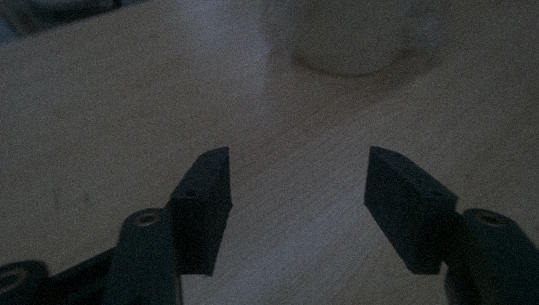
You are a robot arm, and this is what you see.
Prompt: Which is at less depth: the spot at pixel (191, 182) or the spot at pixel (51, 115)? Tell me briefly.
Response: Should be the spot at pixel (191, 182).

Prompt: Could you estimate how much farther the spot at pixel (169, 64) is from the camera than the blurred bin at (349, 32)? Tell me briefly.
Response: It's 7.3 cm deeper.

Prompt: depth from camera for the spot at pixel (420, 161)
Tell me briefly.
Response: Depth: 22.7 cm.

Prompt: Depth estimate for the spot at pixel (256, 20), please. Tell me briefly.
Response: Looks like 36.8 cm.

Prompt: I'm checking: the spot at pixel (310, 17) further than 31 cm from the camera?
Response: No.

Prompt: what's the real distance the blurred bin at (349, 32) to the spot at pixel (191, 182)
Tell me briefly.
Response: The distance is about 22.0 cm.

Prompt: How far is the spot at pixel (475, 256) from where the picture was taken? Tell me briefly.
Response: Roughly 5.8 cm.

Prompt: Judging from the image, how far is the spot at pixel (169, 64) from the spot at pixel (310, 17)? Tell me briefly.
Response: roughly 16.9 cm

